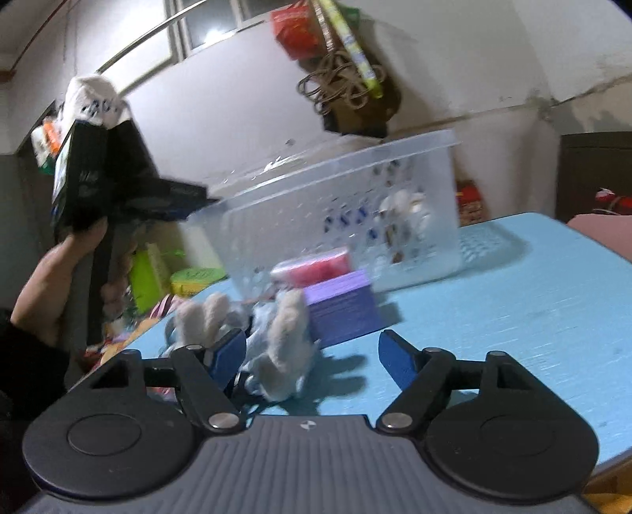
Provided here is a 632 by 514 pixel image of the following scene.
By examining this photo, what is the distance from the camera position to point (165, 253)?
1.292 m

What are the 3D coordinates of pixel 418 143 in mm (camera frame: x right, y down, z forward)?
(83, -97, 208)

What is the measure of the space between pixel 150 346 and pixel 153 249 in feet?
3.419

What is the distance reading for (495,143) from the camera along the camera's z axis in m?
0.944

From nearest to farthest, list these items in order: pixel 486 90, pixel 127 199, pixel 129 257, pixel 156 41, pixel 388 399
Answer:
pixel 388 399 → pixel 127 199 → pixel 129 257 → pixel 486 90 → pixel 156 41

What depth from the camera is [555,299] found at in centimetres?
15.6

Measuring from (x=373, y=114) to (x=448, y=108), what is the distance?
39.4 cm

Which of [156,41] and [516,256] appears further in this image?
[156,41]

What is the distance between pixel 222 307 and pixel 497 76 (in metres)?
1.327

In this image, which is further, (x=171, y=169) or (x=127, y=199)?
(x=171, y=169)

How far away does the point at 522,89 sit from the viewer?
0.833 m

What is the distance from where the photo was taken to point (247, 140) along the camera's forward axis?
1.119 metres

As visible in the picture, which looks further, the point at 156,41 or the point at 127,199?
the point at 156,41

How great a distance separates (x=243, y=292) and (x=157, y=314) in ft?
2.959

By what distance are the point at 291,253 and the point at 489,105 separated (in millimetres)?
1151

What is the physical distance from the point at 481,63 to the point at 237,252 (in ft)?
4.089

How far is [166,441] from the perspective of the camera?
0.045 meters

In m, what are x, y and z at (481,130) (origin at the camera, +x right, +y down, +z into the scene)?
(0.666, -0.538, 0.941)

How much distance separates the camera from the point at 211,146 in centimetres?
114.9

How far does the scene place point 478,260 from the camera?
0.265 metres

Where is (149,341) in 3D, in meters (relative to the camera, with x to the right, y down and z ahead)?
(-0.220, 0.100, 0.342)

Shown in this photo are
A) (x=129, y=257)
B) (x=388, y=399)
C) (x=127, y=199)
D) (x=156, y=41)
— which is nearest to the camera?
(x=388, y=399)

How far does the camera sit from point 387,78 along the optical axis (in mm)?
754
